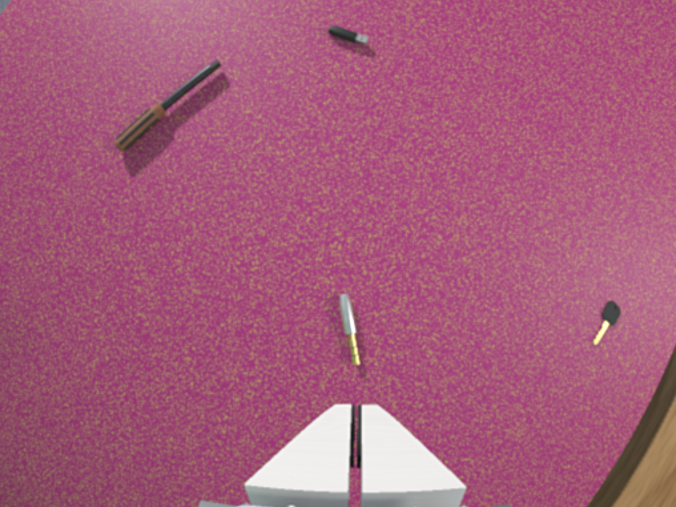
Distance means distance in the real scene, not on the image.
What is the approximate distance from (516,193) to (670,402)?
1.459 ft

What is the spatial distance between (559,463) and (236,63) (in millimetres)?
563

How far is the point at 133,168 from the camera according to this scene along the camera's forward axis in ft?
1.141

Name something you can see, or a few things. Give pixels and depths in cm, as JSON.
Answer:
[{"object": "plug", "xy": [349, 325], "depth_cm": 33.0}, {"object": "screwdriver", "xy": [160, 111], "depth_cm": 33.7}, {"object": "key", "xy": [608, 318], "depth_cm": 34.0}]

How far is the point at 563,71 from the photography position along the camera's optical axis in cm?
36.0

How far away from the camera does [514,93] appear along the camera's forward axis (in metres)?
0.357

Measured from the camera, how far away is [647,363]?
340 millimetres

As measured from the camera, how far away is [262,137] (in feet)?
1.150

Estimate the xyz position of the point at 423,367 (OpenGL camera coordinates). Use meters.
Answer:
(0.080, -0.107, -0.339)

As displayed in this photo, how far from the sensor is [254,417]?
0.335 metres

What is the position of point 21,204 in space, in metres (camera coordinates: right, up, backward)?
(-0.379, 0.060, -0.345)

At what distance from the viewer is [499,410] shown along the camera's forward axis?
1.105ft

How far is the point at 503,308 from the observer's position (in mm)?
343

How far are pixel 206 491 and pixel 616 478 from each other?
0.591m
